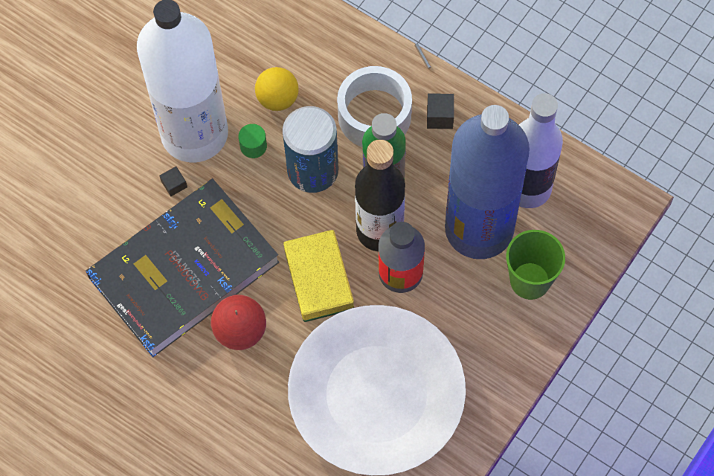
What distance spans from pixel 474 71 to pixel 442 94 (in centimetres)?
111.5

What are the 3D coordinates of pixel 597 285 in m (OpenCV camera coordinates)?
(0.300, 0.059, 2.113)

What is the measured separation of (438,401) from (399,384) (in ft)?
0.173

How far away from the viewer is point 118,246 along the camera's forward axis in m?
2.112

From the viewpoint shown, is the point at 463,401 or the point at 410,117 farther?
the point at 410,117

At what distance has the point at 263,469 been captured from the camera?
2.028 m

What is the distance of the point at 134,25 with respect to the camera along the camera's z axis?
7.419ft

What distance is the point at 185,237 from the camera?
2115 millimetres

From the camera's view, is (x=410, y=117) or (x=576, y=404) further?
(x=576, y=404)

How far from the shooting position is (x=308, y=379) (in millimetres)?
2055

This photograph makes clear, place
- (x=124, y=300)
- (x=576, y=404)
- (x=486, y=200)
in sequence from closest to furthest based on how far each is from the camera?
(x=486, y=200) → (x=124, y=300) → (x=576, y=404)

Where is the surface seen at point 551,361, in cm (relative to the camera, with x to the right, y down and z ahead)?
(23.8, 15.1, 207.6)

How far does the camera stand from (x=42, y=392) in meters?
2.068

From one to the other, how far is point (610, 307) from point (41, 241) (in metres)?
1.285

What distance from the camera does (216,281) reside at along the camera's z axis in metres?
2.092

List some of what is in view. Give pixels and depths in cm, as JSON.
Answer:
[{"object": "ball", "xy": [277, 88], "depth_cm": 216.2}, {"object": "bottle", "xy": [183, 83], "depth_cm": 198.4}]

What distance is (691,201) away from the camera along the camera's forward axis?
3.169m

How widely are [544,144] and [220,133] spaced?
42.3 cm
